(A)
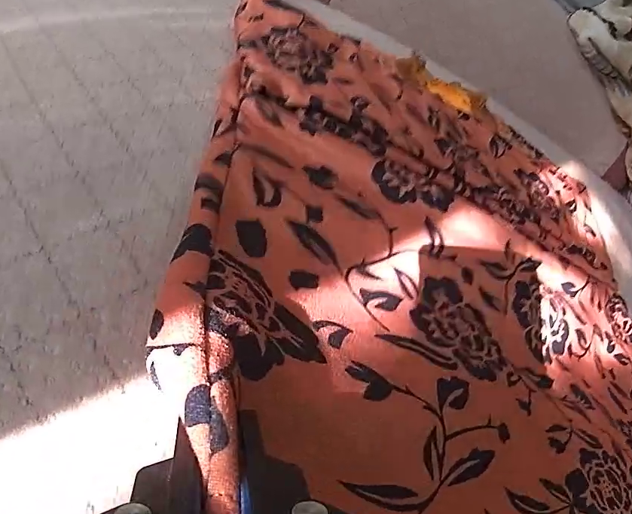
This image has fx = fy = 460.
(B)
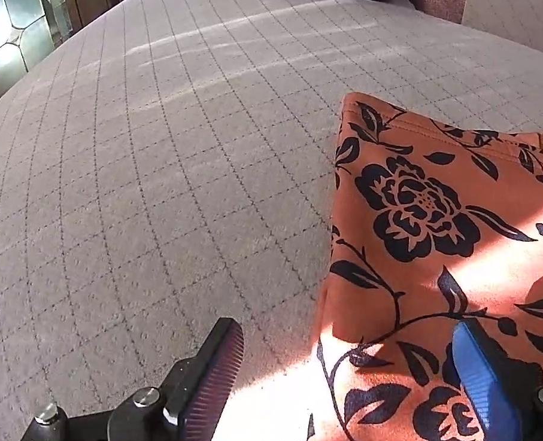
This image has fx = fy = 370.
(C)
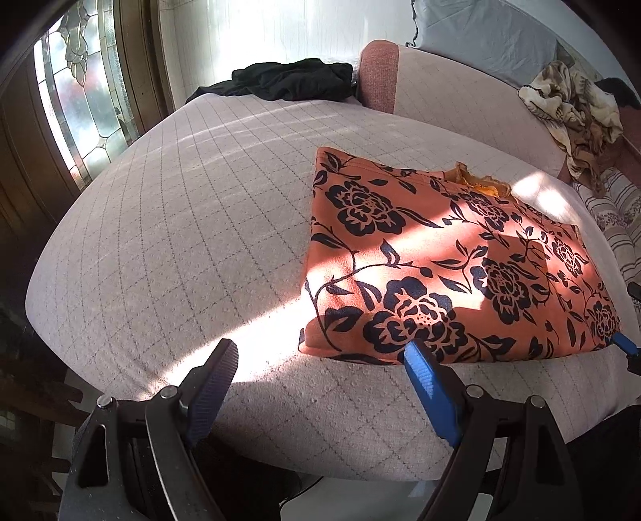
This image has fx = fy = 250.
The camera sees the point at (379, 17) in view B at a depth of forty-six centimetres.
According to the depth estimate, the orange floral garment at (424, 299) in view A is twenty-five centimetres from the camera.
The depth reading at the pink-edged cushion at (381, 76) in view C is forty-eight centimetres.
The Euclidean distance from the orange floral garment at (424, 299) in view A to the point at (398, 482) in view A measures ten centimetres.
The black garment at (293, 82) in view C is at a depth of forty-four centimetres.
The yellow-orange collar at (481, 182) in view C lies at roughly thirty-one centimetres from the camera.
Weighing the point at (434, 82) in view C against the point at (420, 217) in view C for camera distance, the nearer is the point at (420, 217) in view C.
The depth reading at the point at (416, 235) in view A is twenty-eight centimetres.
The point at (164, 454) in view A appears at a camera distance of fifteen centimetres.
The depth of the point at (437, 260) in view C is nineteen centimetres.
